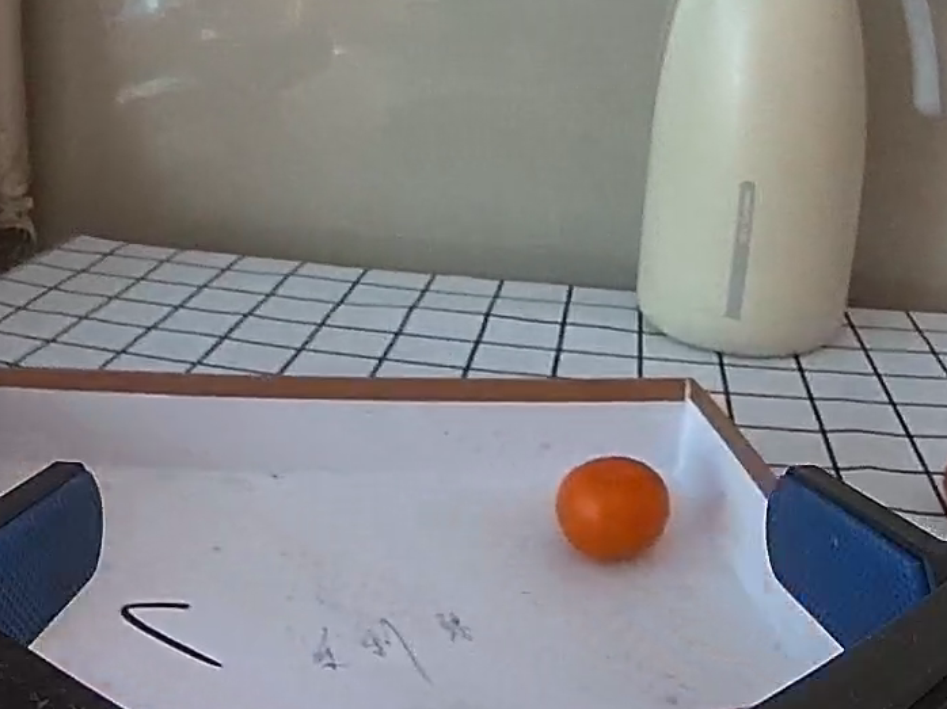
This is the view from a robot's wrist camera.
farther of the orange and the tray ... The tray
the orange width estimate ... 4.2cm
